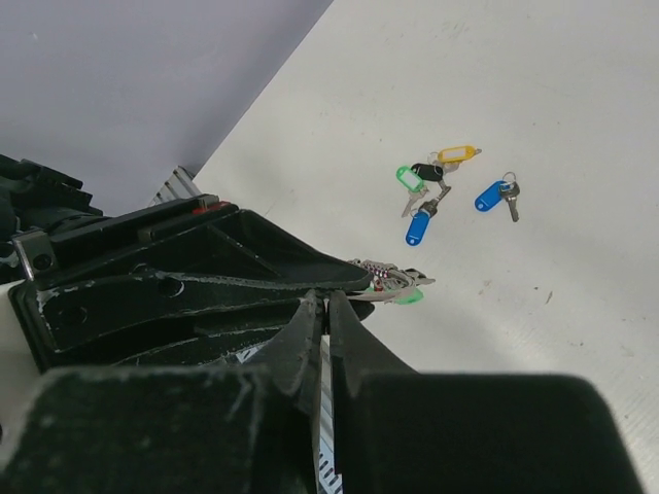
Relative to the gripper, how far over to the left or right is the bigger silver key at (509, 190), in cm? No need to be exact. Right by 22 centimetres.
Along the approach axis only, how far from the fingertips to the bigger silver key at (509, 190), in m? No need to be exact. 0.29 metres.
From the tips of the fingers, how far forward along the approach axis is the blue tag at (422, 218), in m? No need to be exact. 0.29 metres.
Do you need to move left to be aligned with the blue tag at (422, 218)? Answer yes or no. No.
